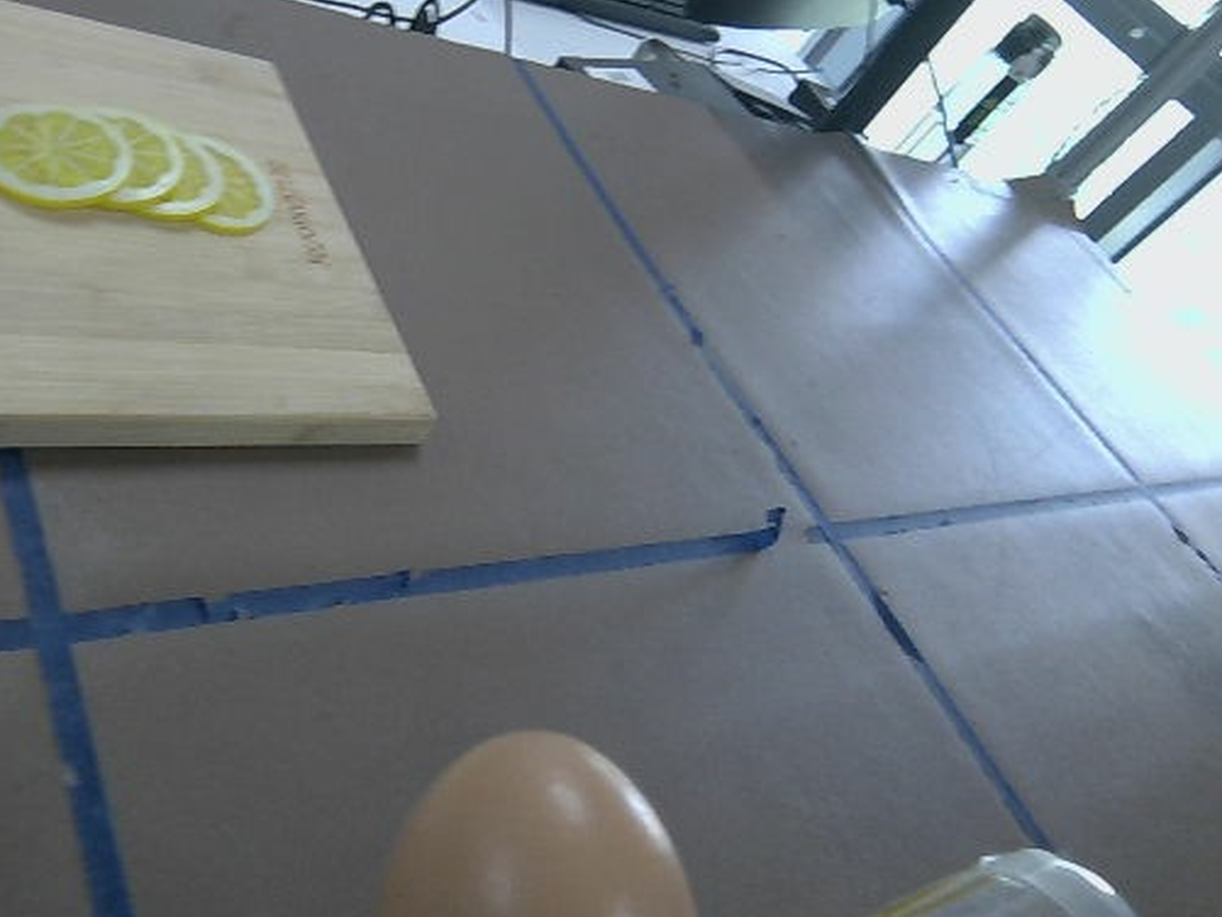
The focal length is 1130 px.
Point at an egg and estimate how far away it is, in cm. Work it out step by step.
Location: (532, 852)
Edge pixels: (396, 843), (671, 843)
Size in the image = 671 - 396 = 275 px
Real size: about 3.9 cm
Distance = focal length * real size / size in the image = 1130 * 3.9 / 275 = 16.0 cm
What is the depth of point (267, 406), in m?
0.415
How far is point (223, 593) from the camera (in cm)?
37.1
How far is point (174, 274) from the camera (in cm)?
43.8
